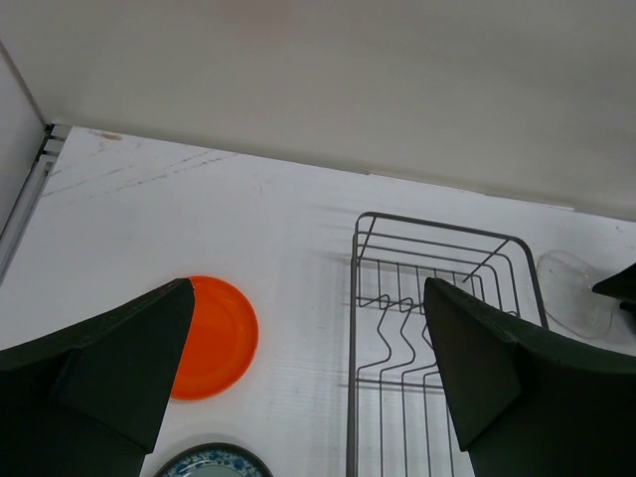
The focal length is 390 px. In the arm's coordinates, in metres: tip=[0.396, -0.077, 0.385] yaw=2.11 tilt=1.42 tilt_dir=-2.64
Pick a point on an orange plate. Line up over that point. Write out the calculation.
Orange plate: at (222, 342)
Spot straight below the gripper: (244, 409)
Gap right in the picture: about -0.035 m
Gap up in the picture: about 0.077 m
Picture right, in the arm's axes = (cos(yaw), sin(yaw)) = (cos(2.11), sin(2.11)) = (-0.513, 0.858)
Picture up, in the arm's axes = (-sin(yaw), cos(yaw)) = (-0.858, -0.513)
Move = gap right * picture right + gap up * picture up = -0.035 * (-0.513, 0.858) + 0.077 * (-0.858, -0.513) = (-0.048, -0.070) m
Goal = tip + move = (0.396, -0.077) + (-0.048, -0.070) = (0.348, -0.147) m
Distance to move = sqrt((-0.048)^2 + (-0.070)^2) = 0.085 m
Already lined up (within 0.02 m)? 0.085 >= 0.02, so no
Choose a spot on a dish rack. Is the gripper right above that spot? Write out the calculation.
Dish rack: at (400, 432)
Spot straight below the gripper: (244, 409)
Gap right in the picture: about 0.197 m
Gap up in the picture: about -0.022 m
Picture right, in the arm's axes = (cos(yaw), sin(yaw)) = (cos(2.11), sin(2.11)) = (-0.513, 0.858)
Picture up, in the arm's axes = (-sin(yaw), cos(yaw)) = (-0.858, -0.513)
Move = gap right * picture right + gap up * picture up = 0.197 * (-0.513, 0.858) + (-0.022) * (-0.858, -0.513) = (-0.082, 0.180) m
Goal = tip + move = (0.396, -0.077) + (-0.082, 0.180) = (0.314, 0.103) m
Distance to move = sqrt((-0.082)^2 + 0.180^2) = 0.198 m
Lined up (within 0.02 m)? 0.198 >= 0.02, so no
